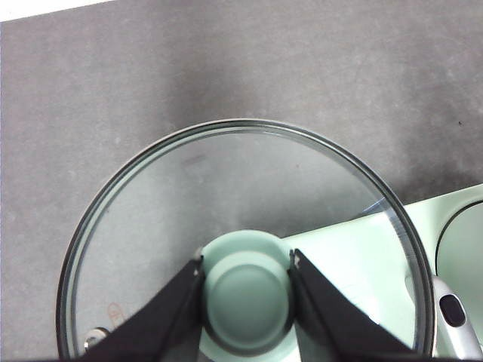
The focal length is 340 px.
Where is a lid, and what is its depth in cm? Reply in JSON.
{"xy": [216, 179], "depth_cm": 40.2}
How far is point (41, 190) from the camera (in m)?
0.40
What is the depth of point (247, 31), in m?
0.47
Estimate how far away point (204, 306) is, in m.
0.10
